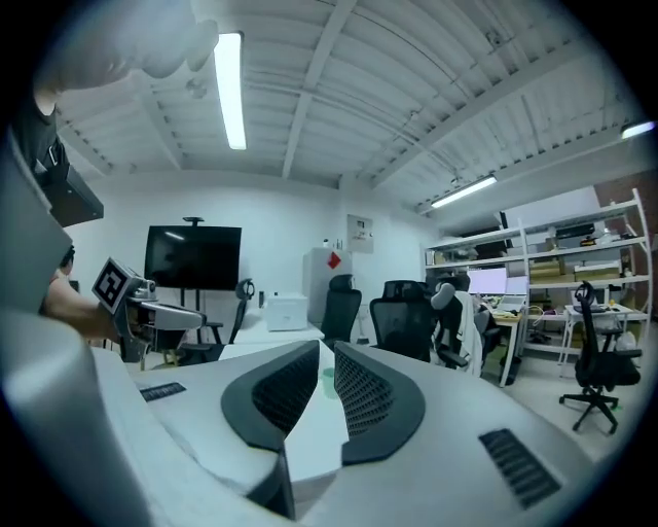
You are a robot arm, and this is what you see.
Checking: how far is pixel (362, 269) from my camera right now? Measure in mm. Roughly 3049 mm
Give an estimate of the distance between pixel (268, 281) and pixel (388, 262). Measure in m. Roughly 2.58 m
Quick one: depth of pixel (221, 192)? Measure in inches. Roughly 97 in
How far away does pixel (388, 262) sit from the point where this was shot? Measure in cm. Roughly 339 cm
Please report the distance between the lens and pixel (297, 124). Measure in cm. Roughly 172 cm
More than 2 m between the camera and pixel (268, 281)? Yep
